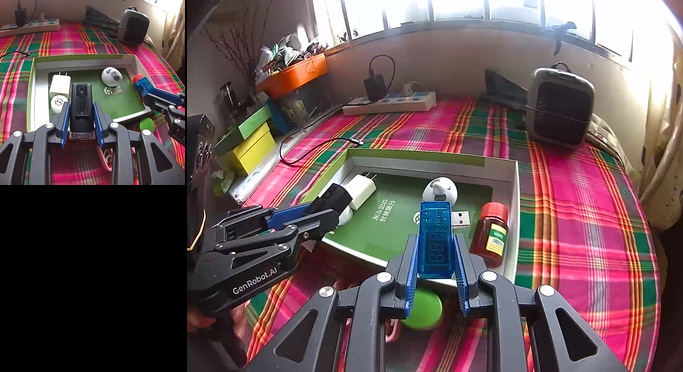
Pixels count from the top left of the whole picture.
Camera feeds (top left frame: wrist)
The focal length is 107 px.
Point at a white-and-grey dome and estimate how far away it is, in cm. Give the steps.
Location: (111, 76)
Edge pixels: (102, 71), (120, 83)
Apparent size = √((120 − 102)² + (83 − 71)²) = 22 px
True size ≈ 4.4 cm
Depth = focal length × true size ÷ apparent size = 107 × 4.4 ÷ 22 = 21.4 cm
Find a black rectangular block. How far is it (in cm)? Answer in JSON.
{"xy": [81, 105], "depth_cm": 11.1}
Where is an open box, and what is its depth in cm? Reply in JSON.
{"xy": [80, 58], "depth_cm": 22.2}
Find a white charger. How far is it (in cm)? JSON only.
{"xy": [60, 86], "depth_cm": 17.6}
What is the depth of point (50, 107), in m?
0.17
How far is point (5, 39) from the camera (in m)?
0.31
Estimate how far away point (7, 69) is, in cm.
21.3
